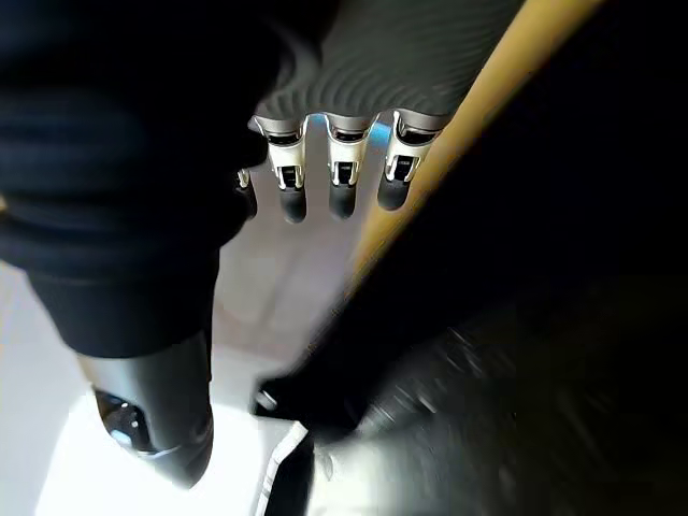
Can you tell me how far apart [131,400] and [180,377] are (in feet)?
0.036

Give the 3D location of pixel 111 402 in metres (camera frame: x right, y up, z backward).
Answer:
(-0.050, -0.029, -0.078)

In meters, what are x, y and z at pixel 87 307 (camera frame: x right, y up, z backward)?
(-0.043, -0.006, -0.062)

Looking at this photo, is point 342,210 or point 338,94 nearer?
point 338,94

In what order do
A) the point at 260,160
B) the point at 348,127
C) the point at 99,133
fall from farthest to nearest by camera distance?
1. the point at 348,127
2. the point at 260,160
3. the point at 99,133

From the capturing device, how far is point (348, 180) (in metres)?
0.168

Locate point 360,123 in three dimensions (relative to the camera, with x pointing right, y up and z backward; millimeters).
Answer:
(13, 59, -133)

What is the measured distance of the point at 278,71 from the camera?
5.9 cm

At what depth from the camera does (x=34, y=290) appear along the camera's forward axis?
6.0cm

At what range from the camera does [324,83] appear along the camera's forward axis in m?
0.076

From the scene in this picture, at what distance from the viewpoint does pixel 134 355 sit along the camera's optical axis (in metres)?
0.071

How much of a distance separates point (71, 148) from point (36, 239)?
0.057ft

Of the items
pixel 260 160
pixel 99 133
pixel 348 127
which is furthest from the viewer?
pixel 348 127

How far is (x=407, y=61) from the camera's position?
0.072 meters

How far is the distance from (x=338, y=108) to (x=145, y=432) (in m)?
0.093

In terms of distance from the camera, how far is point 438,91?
0.270ft

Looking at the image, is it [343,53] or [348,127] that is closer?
[343,53]

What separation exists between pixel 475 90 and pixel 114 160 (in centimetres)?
17.4

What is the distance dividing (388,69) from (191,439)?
4.07 inches

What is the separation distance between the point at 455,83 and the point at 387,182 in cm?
7.7

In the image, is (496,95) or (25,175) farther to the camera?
(496,95)

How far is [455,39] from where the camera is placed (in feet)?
0.219

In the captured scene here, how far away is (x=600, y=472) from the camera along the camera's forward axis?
4.54 inches
